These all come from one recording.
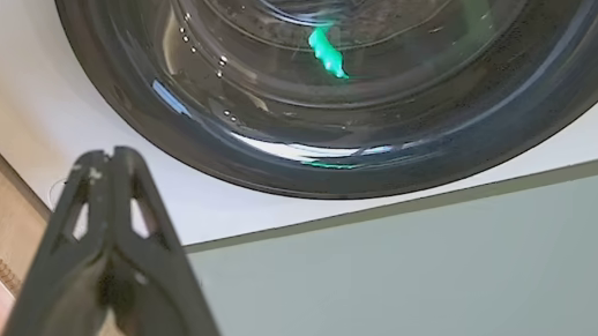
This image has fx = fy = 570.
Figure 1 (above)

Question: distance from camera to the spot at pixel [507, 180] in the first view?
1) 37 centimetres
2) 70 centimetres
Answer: 2

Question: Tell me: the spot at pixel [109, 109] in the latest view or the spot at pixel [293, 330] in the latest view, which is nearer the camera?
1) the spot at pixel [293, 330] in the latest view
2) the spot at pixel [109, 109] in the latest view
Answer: 2

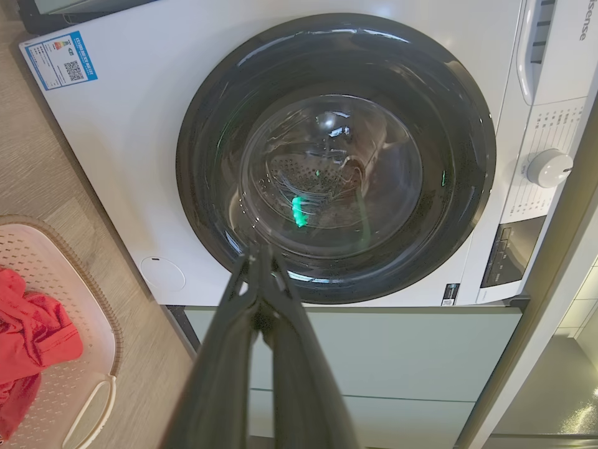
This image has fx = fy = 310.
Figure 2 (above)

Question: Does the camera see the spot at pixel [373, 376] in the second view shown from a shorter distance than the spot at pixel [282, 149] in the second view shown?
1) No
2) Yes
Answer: 1

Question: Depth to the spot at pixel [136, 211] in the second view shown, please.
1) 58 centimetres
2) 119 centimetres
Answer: 1

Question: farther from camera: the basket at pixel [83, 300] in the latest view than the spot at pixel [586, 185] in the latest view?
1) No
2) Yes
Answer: 1

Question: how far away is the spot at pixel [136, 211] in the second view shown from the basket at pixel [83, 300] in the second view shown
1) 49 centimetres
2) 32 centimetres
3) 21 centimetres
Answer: 3

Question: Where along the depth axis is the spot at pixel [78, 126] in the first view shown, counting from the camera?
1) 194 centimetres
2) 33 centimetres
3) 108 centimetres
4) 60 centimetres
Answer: 4

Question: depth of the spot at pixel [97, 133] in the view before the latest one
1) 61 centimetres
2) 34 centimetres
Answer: 1

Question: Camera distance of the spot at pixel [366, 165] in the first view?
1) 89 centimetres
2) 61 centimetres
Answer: 2

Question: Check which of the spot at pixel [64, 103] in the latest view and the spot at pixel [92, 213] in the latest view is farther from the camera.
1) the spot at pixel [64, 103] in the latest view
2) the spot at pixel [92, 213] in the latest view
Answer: 2

